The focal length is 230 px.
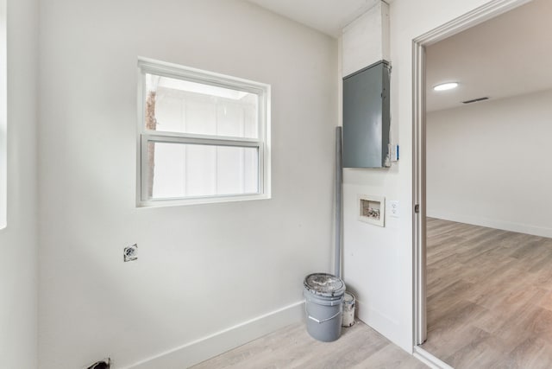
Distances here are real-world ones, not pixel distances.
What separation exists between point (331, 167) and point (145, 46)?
1696 millimetres

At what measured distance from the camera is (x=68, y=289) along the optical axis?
125cm

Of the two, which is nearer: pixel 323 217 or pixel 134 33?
pixel 134 33

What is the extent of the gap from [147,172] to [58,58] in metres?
0.72

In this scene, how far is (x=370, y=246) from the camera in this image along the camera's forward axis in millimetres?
1998

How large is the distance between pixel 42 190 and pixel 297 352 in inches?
74.5

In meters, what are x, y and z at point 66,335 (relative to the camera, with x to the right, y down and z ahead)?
(-1.13, 0.82, 1.26)

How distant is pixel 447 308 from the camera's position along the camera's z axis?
2.21 meters

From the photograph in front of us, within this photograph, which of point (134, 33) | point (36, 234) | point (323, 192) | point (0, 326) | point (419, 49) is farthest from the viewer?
point (323, 192)

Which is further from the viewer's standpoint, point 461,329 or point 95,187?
point 461,329

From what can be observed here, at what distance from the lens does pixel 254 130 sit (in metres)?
1.92

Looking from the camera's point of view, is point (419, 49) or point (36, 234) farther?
point (419, 49)

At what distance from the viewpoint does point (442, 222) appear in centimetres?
541

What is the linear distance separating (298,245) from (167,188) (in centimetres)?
117

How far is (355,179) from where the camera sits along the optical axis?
2115 mm

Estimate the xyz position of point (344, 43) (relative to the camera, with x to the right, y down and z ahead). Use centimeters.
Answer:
(61, -125, 205)

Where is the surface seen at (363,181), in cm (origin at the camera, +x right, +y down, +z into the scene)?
(77, -3, 204)

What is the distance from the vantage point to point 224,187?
180cm

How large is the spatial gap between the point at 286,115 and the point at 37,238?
68.3 inches

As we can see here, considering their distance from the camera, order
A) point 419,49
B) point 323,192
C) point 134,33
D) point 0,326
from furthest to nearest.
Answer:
point 323,192 > point 419,49 > point 134,33 > point 0,326

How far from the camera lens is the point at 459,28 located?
1.47 metres

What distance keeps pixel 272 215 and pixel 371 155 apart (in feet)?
3.01

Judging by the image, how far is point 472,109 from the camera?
5047 millimetres
